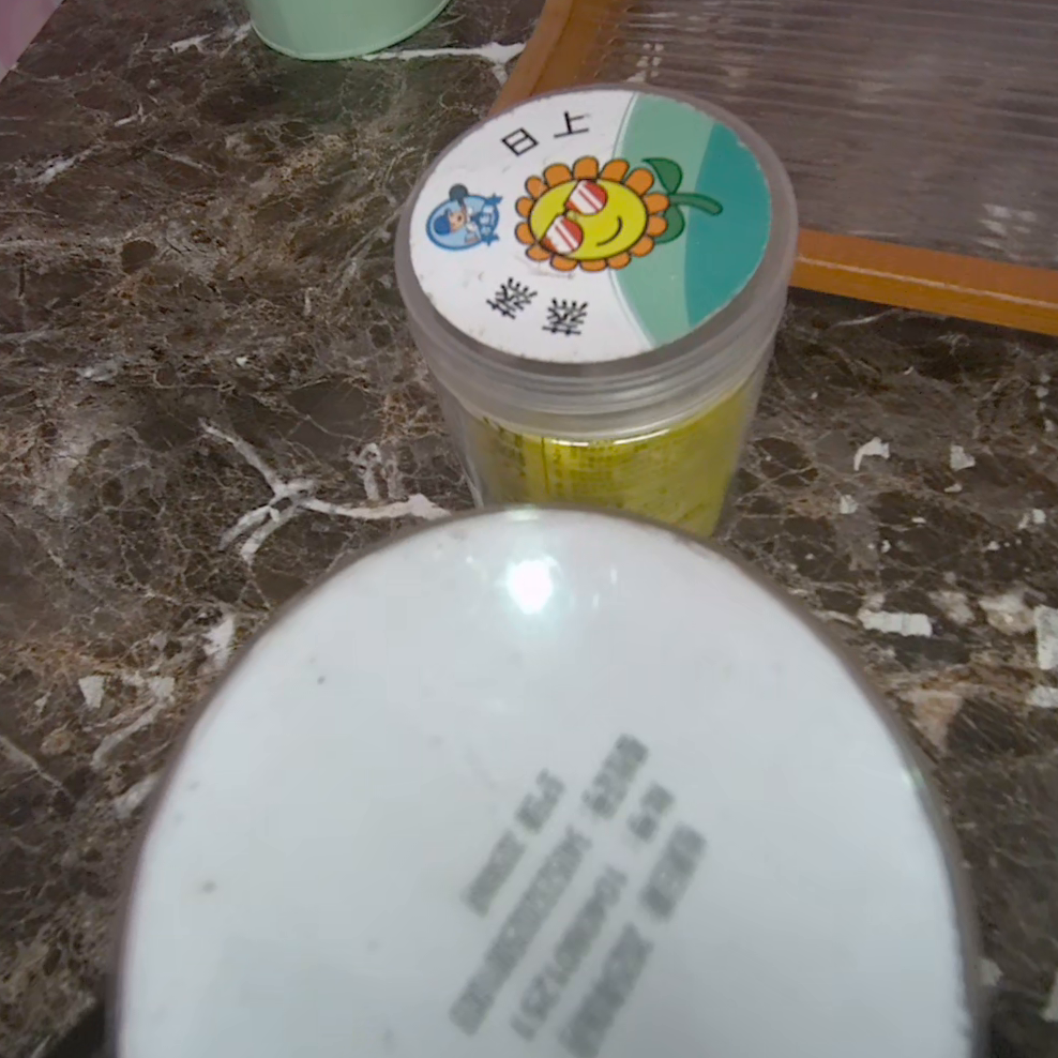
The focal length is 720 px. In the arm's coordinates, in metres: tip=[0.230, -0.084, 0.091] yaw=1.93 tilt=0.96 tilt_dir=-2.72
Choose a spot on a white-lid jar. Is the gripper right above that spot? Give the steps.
White-lid jar: at (531, 855)
Spot straight below the gripper: (535, 958)
Gap right in the picture ~ 0.003 m
Gap up in the picture ~ 0.008 m
Picture right, in the arm's axes = (cos(yaw), sin(yaw)) = (cos(1.93), sin(1.93)) = (-0.352, 0.936)
Picture up, in the arm's axes = (-sin(yaw), cos(yaw)) = (-0.936, -0.352)
Move = gap right * picture right + gap up * picture up = 0.003 * (-0.352, 0.936) + 0.008 * (-0.936, -0.352) = (-0.009, 0.000) m
Target = tip + move = (0.230, -0.084) + (-0.009, 0.000) = (0.221, -0.084) m
Length of the move = sqrt((-0.009)**2 + 0.000**2) = 0.009 m
Lined up (within 0.02 m)? 0.009 < 0.02, so yes
